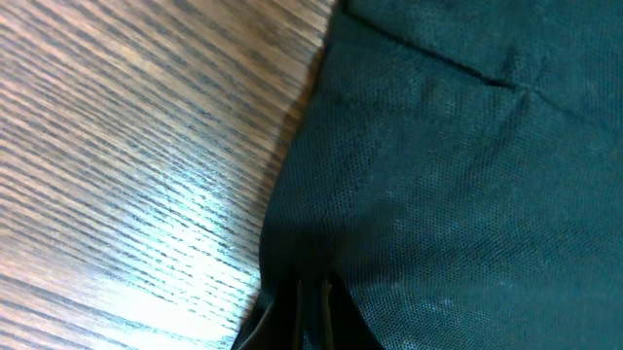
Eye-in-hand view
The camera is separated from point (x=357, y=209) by 9.0 centimetres.
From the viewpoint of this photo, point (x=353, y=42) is 7.6 centimetres away.
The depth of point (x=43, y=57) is 7.6 centimetres.
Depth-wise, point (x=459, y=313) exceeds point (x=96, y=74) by 2.8 centimetres.
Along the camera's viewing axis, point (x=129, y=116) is 8.1 centimetres out.
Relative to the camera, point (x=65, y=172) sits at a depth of 8.6 centimetres.
